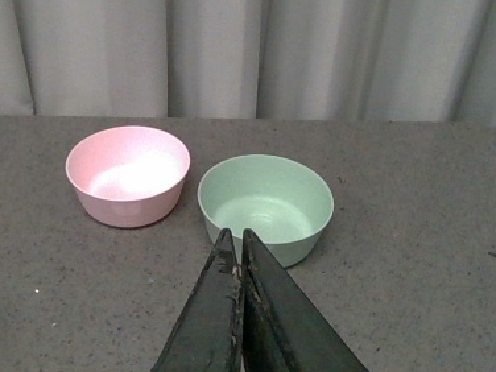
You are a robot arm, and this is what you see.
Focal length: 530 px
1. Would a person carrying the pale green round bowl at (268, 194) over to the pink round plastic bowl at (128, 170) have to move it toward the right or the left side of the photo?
left
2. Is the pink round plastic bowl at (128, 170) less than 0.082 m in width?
no
